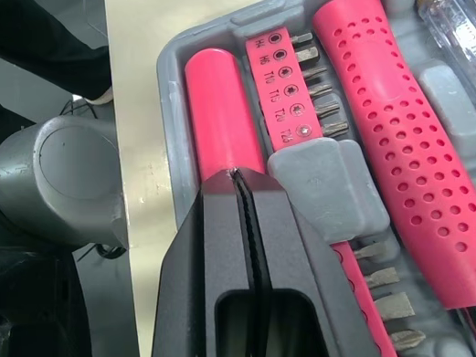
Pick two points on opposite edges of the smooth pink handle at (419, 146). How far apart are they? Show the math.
True span ~ 2.1 cm
Edges: (374, 169), (446, 133)
Span in pixels = sqrt((446 - 374)**2 + (169 - 133)**2) = 80 px
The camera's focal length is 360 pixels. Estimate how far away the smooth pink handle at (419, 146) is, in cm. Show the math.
Depth = focal length * true span / span in pixels = 360 * 2.1 / 80 = 9.4 cm
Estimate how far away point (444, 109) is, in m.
0.10
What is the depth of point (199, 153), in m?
0.12
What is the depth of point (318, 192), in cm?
10.2
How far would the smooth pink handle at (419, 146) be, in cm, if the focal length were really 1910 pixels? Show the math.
Depth = focal length * true span / span in pixels = 1910 * 2.1 / 80 = 50.1 cm
